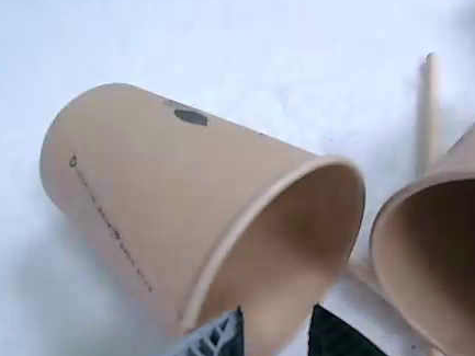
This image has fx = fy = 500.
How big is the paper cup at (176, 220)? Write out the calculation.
Physical span: about 9.5 cm
Endpoints: (41, 174), (337, 276)
Span in the image = sqrt((337 - 41)^2 + (276 - 174)^2) = 313 px
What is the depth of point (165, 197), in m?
0.113
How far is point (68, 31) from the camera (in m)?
0.223
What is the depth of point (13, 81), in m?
0.212
